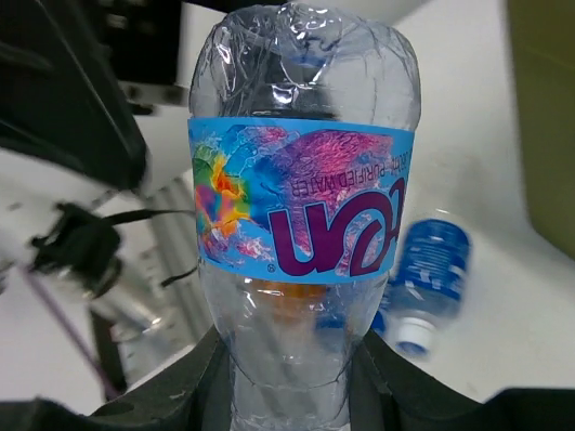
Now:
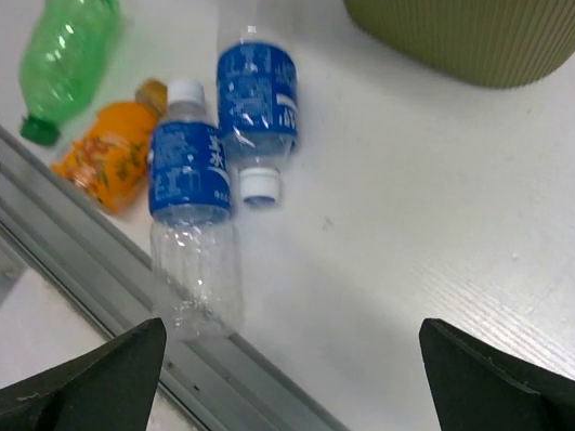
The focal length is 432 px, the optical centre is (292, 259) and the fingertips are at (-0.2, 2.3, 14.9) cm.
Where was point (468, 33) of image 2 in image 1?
out of view
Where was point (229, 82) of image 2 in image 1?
[413, 245]
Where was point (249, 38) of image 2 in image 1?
[439, 217]
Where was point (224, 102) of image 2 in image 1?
[406, 259]
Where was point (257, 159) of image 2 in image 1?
[419, 312]
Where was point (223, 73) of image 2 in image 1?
[411, 237]
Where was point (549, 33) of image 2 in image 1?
out of view
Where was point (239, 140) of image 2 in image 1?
[409, 291]
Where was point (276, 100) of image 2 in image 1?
[450, 268]
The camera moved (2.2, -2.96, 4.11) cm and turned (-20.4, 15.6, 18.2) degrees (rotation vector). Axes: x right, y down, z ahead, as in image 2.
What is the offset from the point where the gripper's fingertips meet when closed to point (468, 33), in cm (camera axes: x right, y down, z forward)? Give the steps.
Match in image 1: out of view, so can't triangulate
Depth ≈ 25.3 cm
Right of the camera ≈ 10.5 cm
Down from the camera ≈ -13.4 cm
Offset = (right, down, depth) − fingertips = (10.5, -13.4, 25.3) − (-0.2, 2.3, 14.9) = (10.7, -15.7, 10.4) cm
Would closing now pinch that exact spot? no
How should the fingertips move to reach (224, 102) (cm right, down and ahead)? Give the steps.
Match in image 1: (406, 259)
Lens distortion: small
With the camera's turn undone = (406, 259) rotated by (20.4, -15.6, -18.2) degrees = (259, 83)
Shift in x = 259 − 224 = 35 px
Pixels from centre = 259 − 292 = -33 px
Depth = (focal length × move right − pixels from centre × move ahead) ÷ shift = (432 × 2.2 − (-33) × 4.11) ÷ 35 = (950.4 − (-135.63)) ÷ 35 = 1086.03 ÷ 35 = 31.0 cm
Right of the camera = (x − centre x) × depth ÷ focal length = (224 − 292) × 31.0 ÷ 432 = -4.9 cm
Down from the camera = (y − centre y) × depth ÷ focal length = (102 − 259) × 31.0 ÷ 432 = -11.3 cm
Offset = (right, down, depth) − fingertips = (-4.9, -11.3, 31.0) − (-0.2, 2.3, 14.9) = (-4.7, -13.6, 16.1) cm
Would closing now pinch that exact spot? no
